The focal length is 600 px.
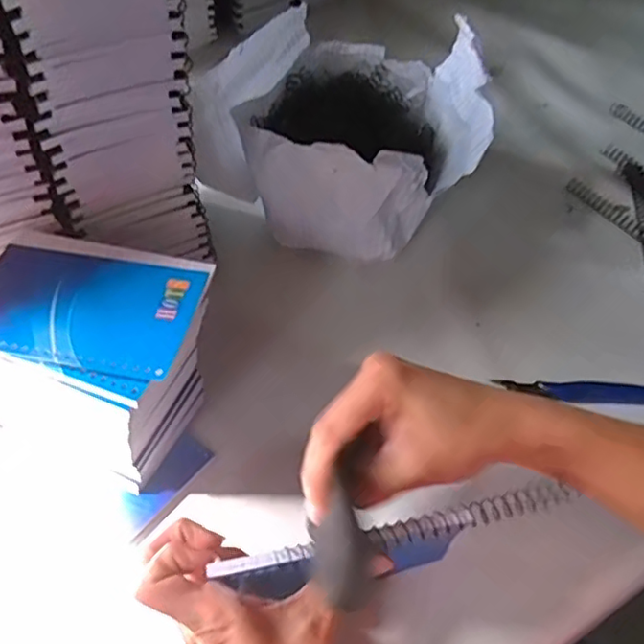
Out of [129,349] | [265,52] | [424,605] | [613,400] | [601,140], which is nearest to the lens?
[129,349]

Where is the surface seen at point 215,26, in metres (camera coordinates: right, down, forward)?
(-0.130, -0.357, 0.730)

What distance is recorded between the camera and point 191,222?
1.480 feet

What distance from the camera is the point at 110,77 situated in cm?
34.2

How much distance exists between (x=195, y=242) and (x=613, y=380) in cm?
32.3

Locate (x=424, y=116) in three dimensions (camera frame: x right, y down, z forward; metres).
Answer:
(0.096, -0.196, 0.586)

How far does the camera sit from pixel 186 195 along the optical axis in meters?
0.435

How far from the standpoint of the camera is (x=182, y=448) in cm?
40.2

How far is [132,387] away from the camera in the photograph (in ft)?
1.023

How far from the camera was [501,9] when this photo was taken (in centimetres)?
80.1

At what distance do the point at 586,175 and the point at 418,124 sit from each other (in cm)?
16.4

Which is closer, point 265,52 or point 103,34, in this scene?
point 103,34

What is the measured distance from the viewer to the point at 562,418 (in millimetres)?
307

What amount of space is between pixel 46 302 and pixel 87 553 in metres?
0.155

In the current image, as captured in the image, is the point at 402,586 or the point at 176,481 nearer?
the point at 402,586

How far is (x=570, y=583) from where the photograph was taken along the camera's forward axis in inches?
14.50

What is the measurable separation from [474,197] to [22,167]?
1.278ft

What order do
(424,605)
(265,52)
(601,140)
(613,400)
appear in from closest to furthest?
(424,605) → (613,400) → (265,52) → (601,140)

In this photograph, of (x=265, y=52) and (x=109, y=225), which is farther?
(x=265, y=52)

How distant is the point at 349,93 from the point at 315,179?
0.444ft

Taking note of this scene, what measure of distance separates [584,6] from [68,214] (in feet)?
2.342

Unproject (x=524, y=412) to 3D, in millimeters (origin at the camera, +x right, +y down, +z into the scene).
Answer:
(98, 44, 300)

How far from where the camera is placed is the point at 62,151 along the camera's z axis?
1.173 feet
